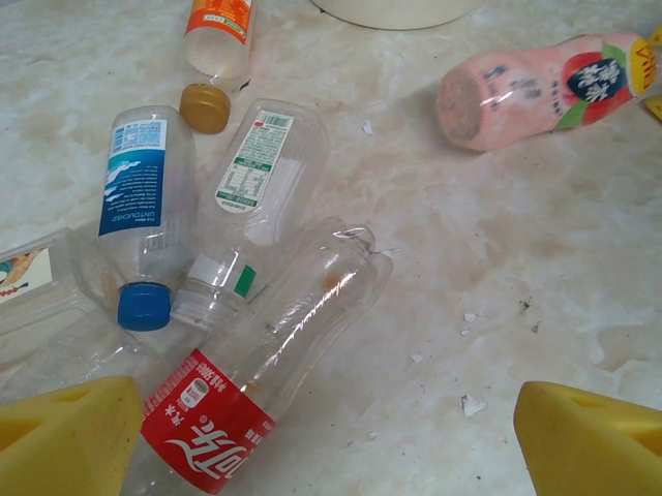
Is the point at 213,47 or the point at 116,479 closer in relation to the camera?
the point at 116,479

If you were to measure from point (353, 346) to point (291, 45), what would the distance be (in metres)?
0.310

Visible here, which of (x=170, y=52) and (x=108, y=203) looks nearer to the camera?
(x=108, y=203)

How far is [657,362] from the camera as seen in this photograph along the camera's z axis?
10.20 inches

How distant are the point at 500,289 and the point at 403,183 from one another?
0.110 metres

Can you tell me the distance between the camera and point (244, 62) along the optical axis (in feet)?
1.191

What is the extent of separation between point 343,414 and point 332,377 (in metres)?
0.023

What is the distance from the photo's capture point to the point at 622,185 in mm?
323

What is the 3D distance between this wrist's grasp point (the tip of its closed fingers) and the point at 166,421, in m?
0.133

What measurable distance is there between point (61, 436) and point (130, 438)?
25 millimetres

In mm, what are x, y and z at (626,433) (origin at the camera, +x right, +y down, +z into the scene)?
(52, 31, 69)

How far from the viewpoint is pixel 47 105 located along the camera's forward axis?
378 millimetres

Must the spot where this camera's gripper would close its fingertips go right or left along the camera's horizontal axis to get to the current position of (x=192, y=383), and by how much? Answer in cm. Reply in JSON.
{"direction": "left", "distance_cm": 6.6}

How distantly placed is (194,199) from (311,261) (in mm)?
129

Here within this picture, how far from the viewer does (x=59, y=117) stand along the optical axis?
1.218 ft

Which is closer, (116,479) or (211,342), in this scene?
(116,479)

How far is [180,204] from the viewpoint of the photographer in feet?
0.893

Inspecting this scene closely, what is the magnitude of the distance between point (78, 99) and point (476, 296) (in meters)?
0.393

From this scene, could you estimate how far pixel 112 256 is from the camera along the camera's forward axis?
25.1 cm

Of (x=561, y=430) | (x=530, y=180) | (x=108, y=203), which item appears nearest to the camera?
(x=561, y=430)

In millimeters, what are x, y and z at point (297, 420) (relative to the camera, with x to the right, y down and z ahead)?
(-16, 103, 249)

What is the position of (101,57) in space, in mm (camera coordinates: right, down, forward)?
(-225, -197, 408)

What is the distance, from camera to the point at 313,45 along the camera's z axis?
0.409 m

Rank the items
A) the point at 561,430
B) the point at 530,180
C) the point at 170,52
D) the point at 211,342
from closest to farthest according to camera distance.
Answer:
the point at 561,430, the point at 211,342, the point at 530,180, the point at 170,52

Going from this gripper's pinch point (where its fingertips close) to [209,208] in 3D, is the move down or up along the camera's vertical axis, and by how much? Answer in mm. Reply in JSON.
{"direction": "up", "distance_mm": 62}

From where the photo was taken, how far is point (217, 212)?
0.257 meters

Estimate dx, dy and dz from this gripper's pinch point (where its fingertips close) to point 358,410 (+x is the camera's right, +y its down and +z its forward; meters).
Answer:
(0.020, 0.064, 0.156)
